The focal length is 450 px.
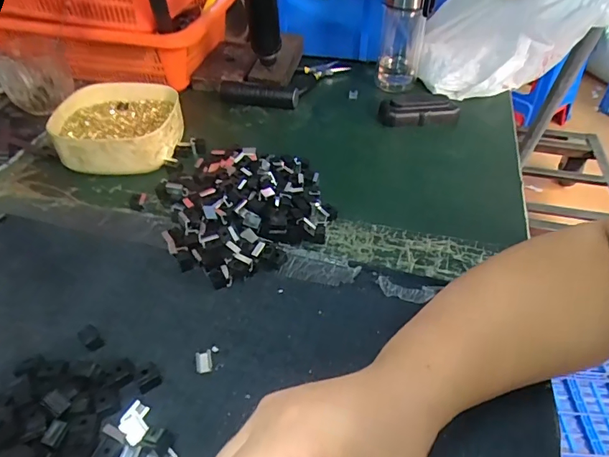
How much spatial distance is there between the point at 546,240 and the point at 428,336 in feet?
0.47

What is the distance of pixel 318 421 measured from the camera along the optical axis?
8.26 inches

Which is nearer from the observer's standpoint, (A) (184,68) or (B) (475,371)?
(B) (475,371)

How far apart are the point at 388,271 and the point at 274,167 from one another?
19.8 cm

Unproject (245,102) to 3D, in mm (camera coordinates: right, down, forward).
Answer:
(-86, -183, 654)

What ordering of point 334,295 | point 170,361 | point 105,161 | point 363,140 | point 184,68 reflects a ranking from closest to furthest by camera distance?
point 170,361, point 334,295, point 105,161, point 363,140, point 184,68

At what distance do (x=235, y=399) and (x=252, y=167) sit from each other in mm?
265

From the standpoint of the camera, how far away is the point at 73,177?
1.758 feet

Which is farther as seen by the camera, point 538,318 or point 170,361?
point 170,361

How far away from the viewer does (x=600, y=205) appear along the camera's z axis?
1718 mm

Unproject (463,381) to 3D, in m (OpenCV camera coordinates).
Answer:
(0.091, 0.088, 0.254)

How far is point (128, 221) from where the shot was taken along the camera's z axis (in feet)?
1.55

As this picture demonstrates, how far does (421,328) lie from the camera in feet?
0.92

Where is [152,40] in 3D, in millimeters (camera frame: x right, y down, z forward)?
(-207, -257, 617)

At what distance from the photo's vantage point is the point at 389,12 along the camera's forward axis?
0.64 m

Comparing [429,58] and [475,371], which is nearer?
[475,371]

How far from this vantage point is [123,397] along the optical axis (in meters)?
0.33

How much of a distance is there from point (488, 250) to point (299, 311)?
203mm

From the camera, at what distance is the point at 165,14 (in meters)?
0.58

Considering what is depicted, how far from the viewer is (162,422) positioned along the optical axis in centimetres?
31.6

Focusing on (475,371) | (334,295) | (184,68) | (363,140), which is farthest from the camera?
(184,68)

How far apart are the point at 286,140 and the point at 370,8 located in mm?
259

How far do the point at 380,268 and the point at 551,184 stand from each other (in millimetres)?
1515
